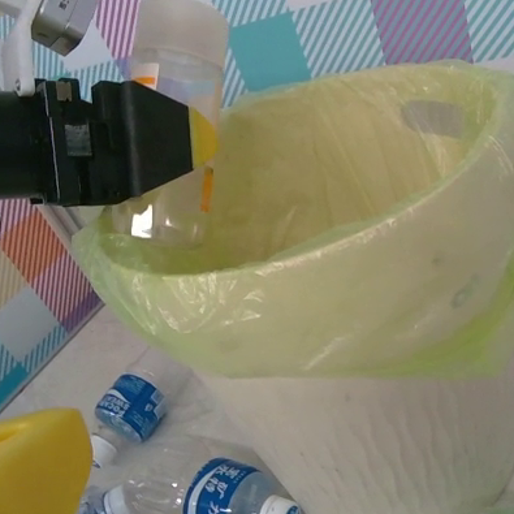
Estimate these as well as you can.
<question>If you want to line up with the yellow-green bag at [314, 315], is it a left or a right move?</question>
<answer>It's left for the yellow-green bag at [314, 315].</answer>
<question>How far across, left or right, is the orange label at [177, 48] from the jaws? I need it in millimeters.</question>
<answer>For the orange label at [177, 48]: 93 millimeters left.</answer>
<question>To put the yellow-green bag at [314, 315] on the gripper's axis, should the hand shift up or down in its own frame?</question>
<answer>It's down.</answer>
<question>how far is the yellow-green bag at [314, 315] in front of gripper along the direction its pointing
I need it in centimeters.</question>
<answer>Close to 11.7 centimeters.</answer>
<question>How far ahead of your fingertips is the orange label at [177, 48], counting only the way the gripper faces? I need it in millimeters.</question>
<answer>About 245 millimeters along the axis.</answer>
